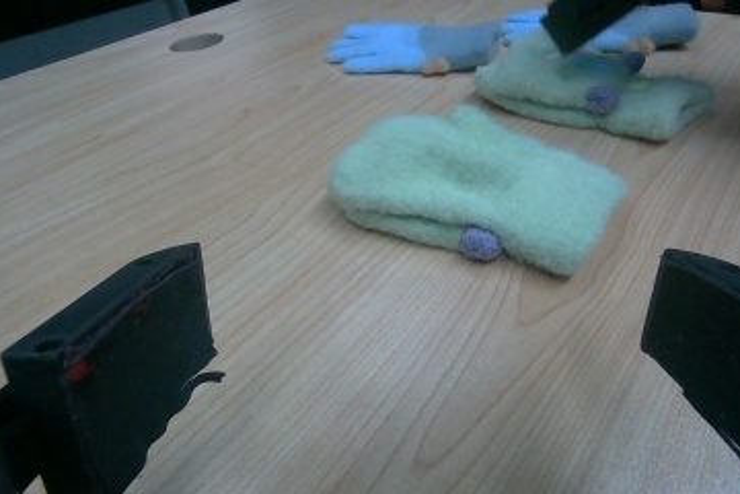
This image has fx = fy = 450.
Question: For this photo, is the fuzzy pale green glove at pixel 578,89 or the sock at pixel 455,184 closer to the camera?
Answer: sock

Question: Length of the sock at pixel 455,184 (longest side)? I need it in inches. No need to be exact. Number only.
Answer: 4

